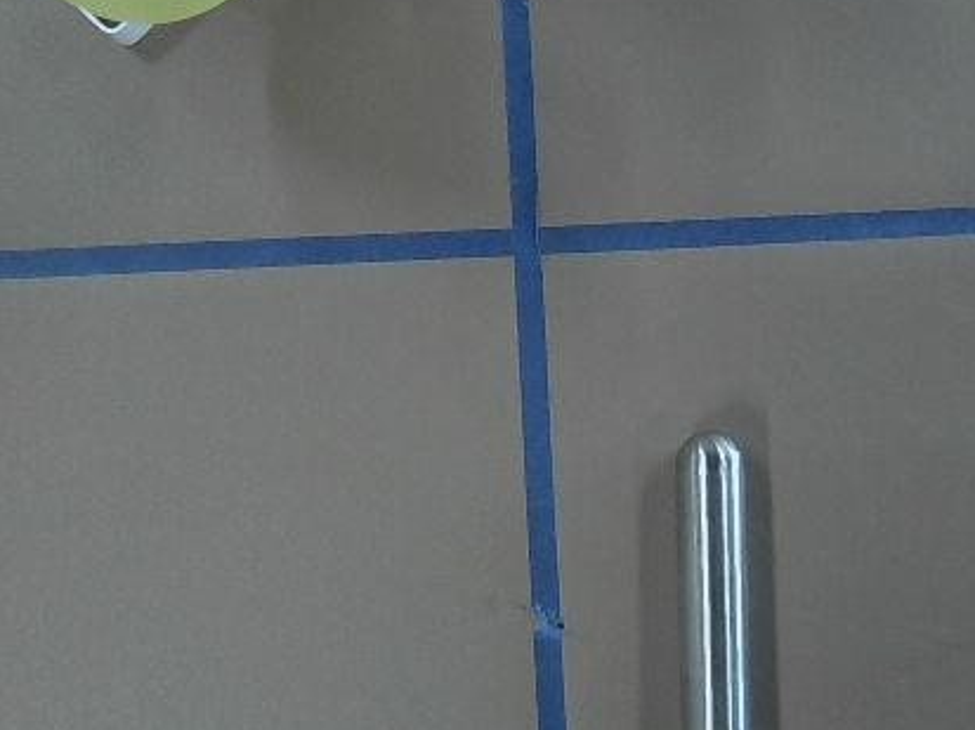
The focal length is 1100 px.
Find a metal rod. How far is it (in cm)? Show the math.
Position in the image: (714, 558)
Opposite edges: (685, 691), (748, 690)
Span in the image = √((748 - 685)² + (691 - 690)²) = 63 px
Real span ≈ 2.2 cm
Depth = focal length × real span / span in the image = 1100 × 2.2 / 63 = 38.4 cm
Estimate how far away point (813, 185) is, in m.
0.393
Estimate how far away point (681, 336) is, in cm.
39.1
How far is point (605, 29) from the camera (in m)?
0.390
